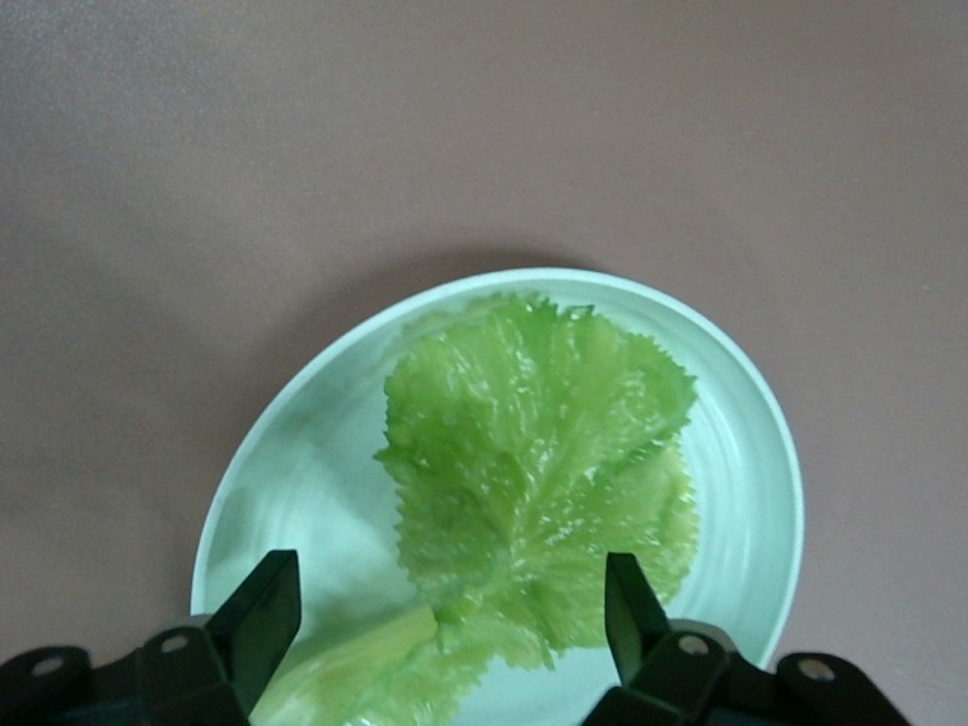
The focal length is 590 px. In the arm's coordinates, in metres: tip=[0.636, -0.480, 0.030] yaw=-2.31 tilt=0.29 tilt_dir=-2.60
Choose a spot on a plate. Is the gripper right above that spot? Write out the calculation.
Plate: at (304, 487)
Spot straight below the gripper: (440, 563)
Gap right in the image ≈ -0.038 m
Gap up in the image ≈ 0.027 m
Image right, in the arm's axes = (cos(yaw), sin(yaw)) = (cos(-2.31), sin(-2.31)) = (-0.674, -0.739)
Image up, in the arm's axes = (-sin(yaw), cos(yaw)) = (0.739, -0.674)
Move = gap right * image right + gap up * image up = -0.038 * (-0.674, -0.739) + 0.027 * (0.739, -0.674) = (0.046, 0.010) m
Goal = tip + move = (0.636, -0.480) + (0.046, 0.010) = (0.682, -0.470) m
Length of the move = sqrt(0.046^2 + 0.010^2) = 0.047 m
Lined up (within 0.02 m)? 0.047 >= 0.02, so no
